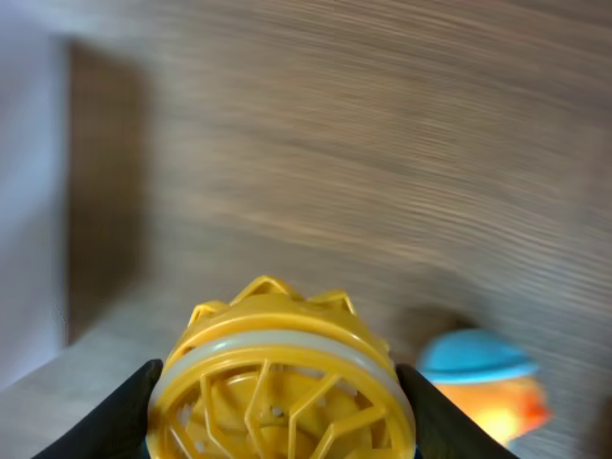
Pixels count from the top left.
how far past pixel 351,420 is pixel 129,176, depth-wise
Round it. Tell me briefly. About 0.16 m further away.
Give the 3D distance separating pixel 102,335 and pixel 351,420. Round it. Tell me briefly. About 0.22 m.
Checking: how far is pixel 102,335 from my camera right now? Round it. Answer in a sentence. Pixel 102,335 sits about 0.24 m away.
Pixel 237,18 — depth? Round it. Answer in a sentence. The camera is 0.23 m from pixel 237,18.
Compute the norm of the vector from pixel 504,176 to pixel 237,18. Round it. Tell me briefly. ~0.17 m
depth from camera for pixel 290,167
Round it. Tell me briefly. Around 0.23 m.
